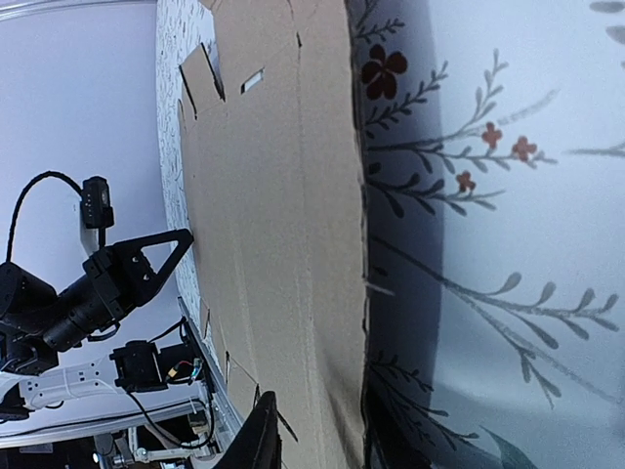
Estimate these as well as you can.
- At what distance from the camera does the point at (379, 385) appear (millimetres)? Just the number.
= 88
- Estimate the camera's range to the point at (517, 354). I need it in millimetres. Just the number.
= 49
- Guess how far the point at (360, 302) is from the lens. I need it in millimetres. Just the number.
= 78
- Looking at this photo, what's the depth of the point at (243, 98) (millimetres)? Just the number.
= 140
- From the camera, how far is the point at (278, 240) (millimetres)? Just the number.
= 128
